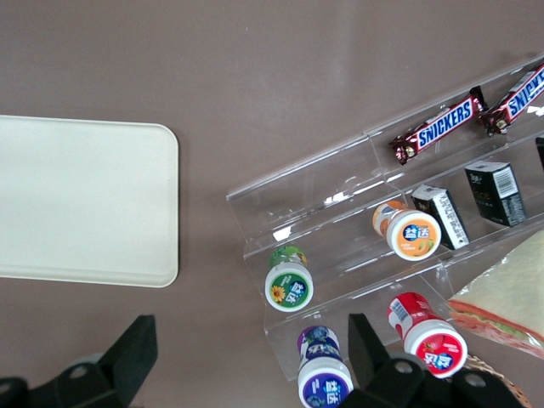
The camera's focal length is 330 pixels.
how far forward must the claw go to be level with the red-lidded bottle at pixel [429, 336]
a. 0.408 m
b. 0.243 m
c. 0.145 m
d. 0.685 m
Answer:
c.
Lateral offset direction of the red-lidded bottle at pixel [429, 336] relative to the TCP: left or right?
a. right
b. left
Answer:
a.
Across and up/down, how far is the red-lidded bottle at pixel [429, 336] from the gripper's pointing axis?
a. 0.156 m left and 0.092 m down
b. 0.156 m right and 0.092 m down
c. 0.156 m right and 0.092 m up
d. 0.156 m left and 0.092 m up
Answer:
b.
